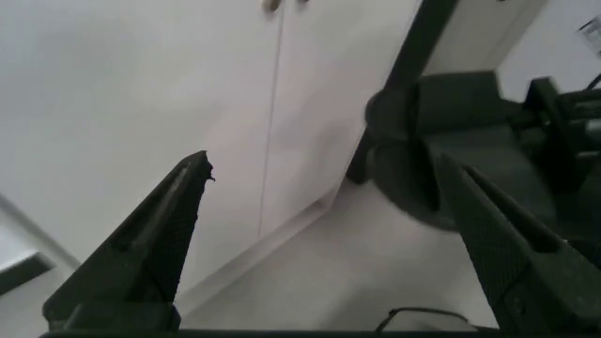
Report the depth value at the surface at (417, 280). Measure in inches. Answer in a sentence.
In camera coordinates, the surface at (417, 280) has a depth of 30.2 in.

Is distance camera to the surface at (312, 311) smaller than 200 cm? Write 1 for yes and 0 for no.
1

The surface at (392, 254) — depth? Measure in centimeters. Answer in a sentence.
The surface at (392, 254) is at a depth of 80.9 cm.

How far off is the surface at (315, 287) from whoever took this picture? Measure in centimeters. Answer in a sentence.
The surface at (315, 287) has a depth from the camera of 73.0 cm.

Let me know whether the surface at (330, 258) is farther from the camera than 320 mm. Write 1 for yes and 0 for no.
1

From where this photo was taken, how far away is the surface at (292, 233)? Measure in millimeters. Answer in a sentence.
The surface at (292, 233) appears at a camera distance of 854 mm.

